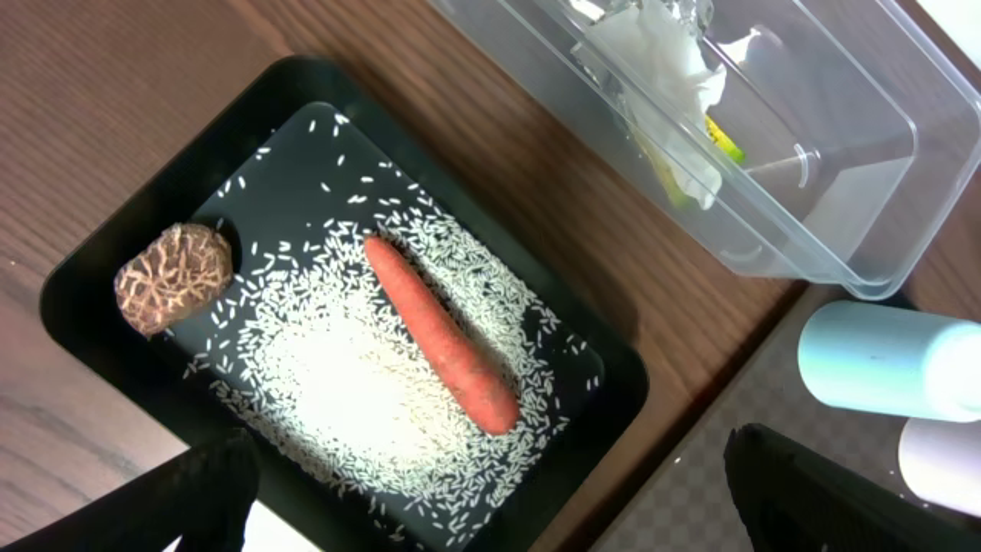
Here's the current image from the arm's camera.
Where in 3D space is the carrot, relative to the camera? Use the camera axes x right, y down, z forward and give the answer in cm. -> -1.4, 5.4, 27.7
